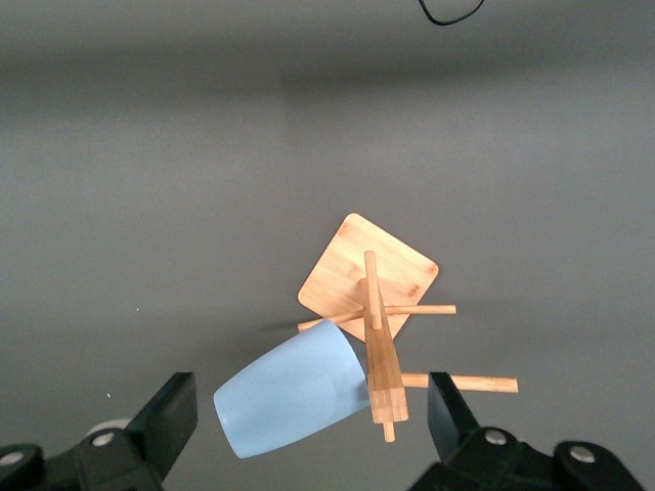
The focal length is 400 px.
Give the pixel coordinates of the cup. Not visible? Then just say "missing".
(x=292, y=400)
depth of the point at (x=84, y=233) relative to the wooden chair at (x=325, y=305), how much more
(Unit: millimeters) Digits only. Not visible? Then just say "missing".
missing
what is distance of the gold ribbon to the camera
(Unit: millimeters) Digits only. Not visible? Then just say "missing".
missing
